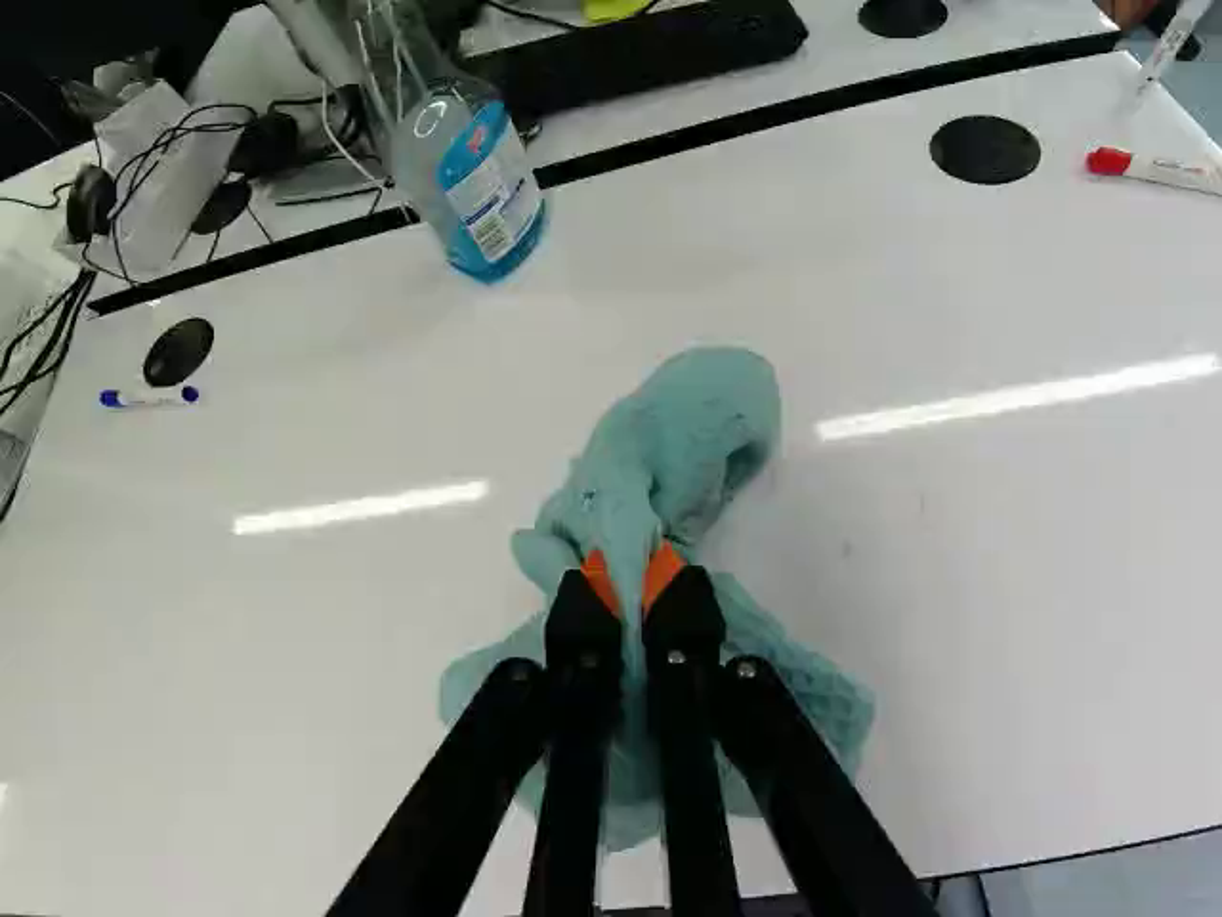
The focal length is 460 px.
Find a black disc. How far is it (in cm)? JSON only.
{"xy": [984, 151], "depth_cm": 39.6}
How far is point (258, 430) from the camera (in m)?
0.428
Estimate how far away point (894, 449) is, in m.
0.320
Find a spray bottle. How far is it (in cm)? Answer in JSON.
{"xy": [493, 182], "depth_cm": 37.8}
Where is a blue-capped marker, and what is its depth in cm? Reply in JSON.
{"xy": [151, 400], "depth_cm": 46.2}
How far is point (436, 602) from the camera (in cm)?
33.7
